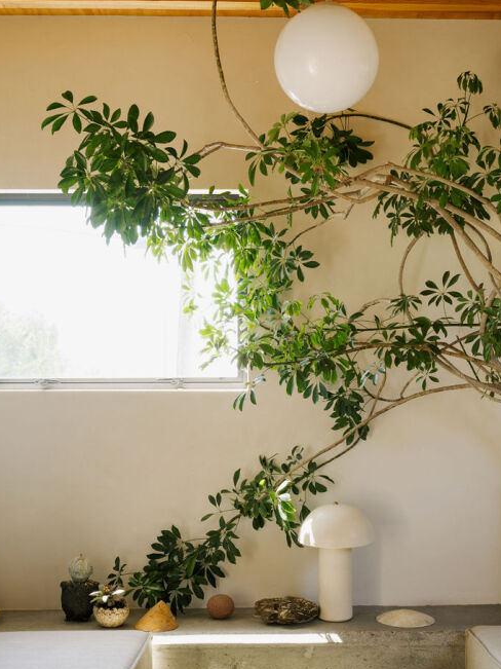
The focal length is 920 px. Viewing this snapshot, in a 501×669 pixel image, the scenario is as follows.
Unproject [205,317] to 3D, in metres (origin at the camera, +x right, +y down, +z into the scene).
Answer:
(-0.19, -0.07, 4.00)

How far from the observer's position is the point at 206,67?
13.3 ft

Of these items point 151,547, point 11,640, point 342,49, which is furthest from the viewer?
point 151,547

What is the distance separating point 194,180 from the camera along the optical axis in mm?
3967

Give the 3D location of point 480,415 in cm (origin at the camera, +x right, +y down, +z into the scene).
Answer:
(101, 35, 396)

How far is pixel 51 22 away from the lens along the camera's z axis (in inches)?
160

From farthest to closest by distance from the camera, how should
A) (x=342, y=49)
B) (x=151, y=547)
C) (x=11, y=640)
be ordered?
1. (x=151, y=547)
2. (x=11, y=640)
3. (x=342, y=49)

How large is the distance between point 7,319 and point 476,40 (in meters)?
2.40

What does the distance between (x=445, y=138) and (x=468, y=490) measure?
5.00ft

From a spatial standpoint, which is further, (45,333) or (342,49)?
(45,333)

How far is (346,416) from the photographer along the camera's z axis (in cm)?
368

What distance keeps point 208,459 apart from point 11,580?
0.99 metres

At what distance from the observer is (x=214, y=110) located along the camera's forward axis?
4.03 meters

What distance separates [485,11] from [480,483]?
203 centimetres

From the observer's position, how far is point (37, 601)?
13.0ft

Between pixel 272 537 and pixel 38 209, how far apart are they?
177 centimetres

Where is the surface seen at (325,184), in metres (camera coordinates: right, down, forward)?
(0.24, -0.48, 2.94)

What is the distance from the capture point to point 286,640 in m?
3.42

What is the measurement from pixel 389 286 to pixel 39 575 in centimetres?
197

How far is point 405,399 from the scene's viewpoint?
11.7 ft

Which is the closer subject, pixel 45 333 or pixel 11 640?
pixel 11 640

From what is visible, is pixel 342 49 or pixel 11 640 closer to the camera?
pixel 342 49

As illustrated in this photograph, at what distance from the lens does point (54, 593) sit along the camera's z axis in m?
3.95
